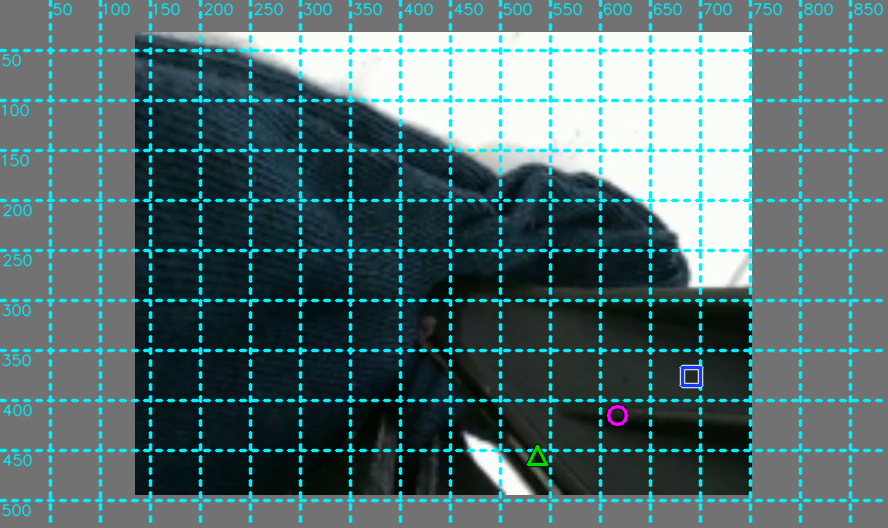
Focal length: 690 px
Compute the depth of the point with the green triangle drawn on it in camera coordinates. approx. 118 millimetres
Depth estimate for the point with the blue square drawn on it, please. approx. 124 millimetres
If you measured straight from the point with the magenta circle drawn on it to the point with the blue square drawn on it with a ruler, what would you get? approx. 17 millimetres
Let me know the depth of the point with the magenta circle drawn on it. approx. 119 millimetres
